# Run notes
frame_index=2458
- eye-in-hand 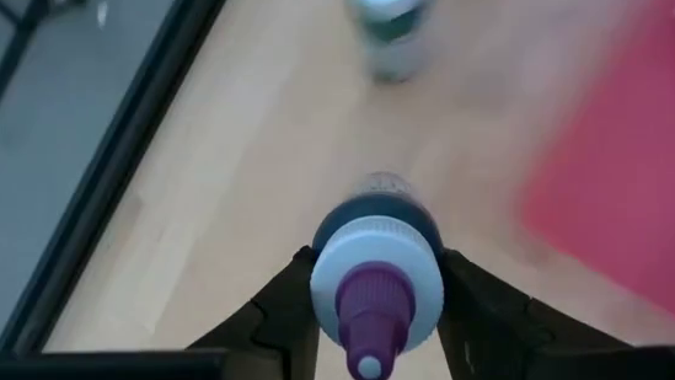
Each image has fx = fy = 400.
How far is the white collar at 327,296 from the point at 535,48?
about 21.1 cm
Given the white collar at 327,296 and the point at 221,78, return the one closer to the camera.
the white collar at 327,296
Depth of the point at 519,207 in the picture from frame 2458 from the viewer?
about 22.5 cm
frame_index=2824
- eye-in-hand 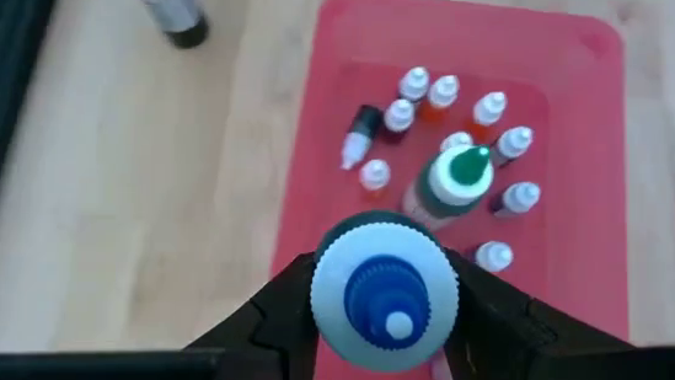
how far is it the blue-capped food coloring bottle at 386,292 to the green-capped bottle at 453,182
about 12.8 cm
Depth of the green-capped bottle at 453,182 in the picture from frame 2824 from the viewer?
about 18.4 cm
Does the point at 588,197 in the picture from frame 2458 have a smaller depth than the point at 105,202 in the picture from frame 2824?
yes
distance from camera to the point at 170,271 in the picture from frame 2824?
about 26.9 cm
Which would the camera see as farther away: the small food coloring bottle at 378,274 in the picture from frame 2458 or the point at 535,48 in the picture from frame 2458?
the point at 535,48 in the picture from frame 2458
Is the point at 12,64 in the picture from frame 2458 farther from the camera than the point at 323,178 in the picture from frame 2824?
yes
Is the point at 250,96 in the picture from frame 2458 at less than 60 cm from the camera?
yes
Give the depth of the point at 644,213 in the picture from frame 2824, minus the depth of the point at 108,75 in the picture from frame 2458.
-86.7 cm
